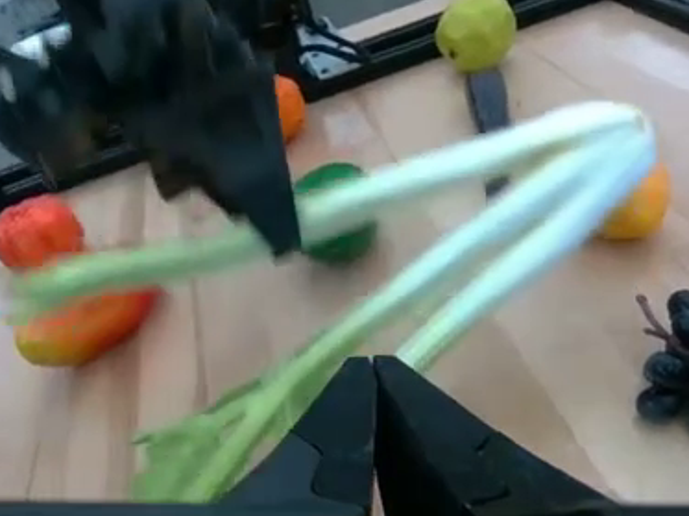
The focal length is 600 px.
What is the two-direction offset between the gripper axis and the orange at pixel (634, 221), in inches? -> right by 7.1 in and down by 1.4 in
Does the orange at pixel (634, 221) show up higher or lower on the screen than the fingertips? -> higher
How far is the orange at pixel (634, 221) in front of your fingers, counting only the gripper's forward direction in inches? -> 9.6 in
